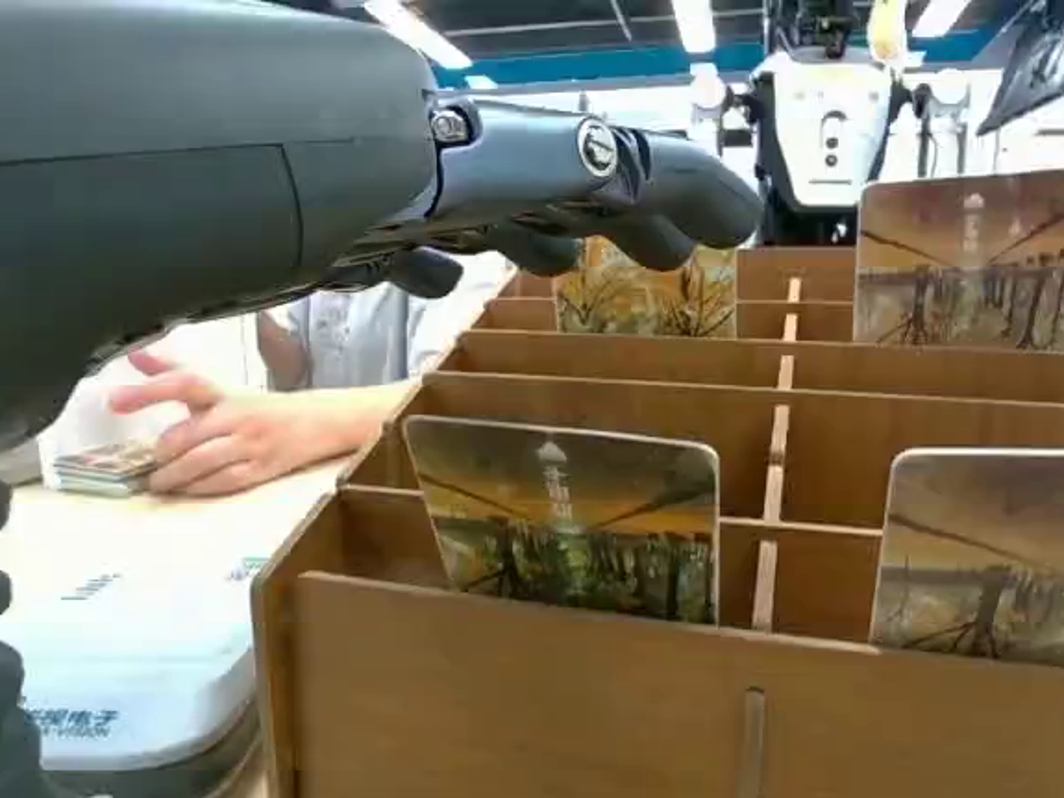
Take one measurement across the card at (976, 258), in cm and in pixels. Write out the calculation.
Real span ≈ 4.0 cm
Edge pixels: (973, 345), (980, 177)
Span in the image = √((980 − 973)² + (345 − 177)²) = 168 px
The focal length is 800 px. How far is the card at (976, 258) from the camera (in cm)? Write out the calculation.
Distance from the camera = focal length × real span ÷ span in the image = 800 × 4.0 ÷ 168 = 19.0 cm
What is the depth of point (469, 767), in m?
0.15
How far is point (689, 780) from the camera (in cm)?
13.4
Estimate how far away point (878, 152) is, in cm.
168.0
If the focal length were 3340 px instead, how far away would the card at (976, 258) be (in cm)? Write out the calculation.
Distance from the camera = focal length × real span ÷ span in the image = 3340 × 4.0 ÷ 168 = 79.5 cm
